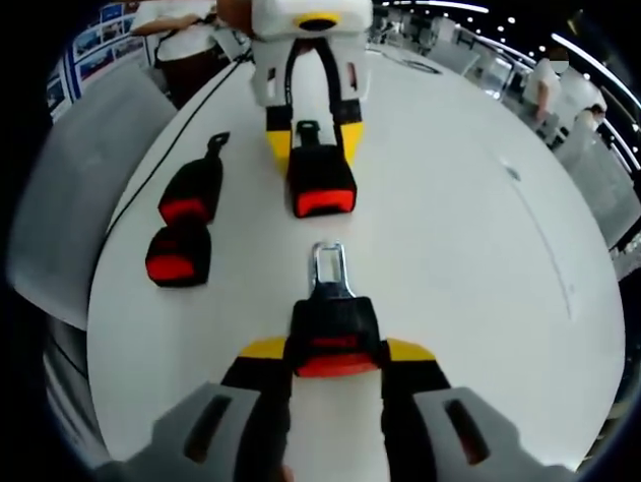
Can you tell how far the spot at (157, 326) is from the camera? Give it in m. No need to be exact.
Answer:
Around 0.12 m.
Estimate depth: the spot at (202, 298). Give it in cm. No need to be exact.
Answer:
Around 14 cm.
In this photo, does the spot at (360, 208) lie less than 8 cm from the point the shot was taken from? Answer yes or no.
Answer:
No.
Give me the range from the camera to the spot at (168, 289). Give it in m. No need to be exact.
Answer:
Around 0.14 m.
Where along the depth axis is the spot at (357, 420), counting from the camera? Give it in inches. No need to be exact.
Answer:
Around 4 in.
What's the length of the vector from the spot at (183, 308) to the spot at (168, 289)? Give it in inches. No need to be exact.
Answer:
Around 1 in.
